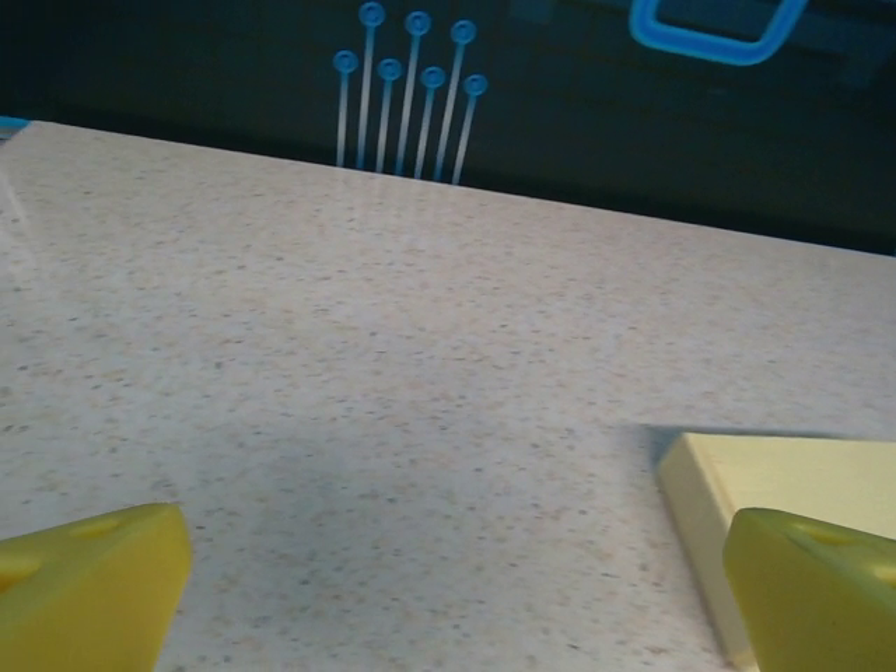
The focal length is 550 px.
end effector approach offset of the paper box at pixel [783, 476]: 16 cm
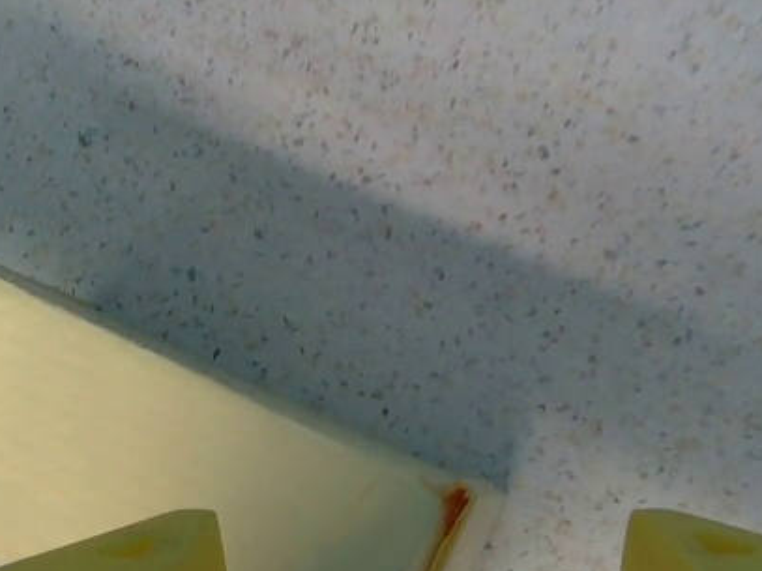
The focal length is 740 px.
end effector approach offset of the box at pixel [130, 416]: 3 cm
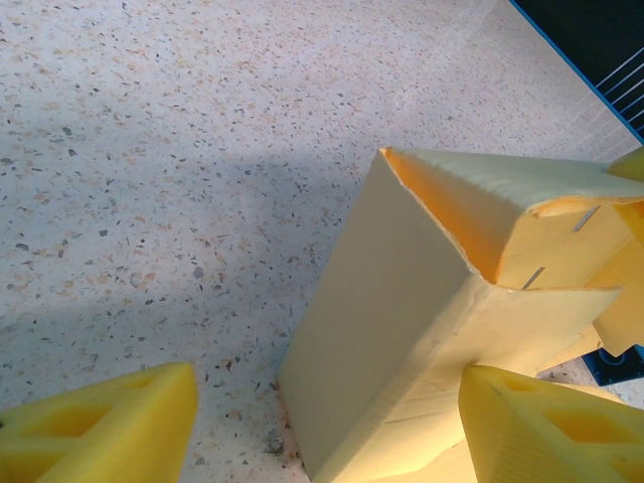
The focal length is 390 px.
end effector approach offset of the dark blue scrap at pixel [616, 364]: 11 cm
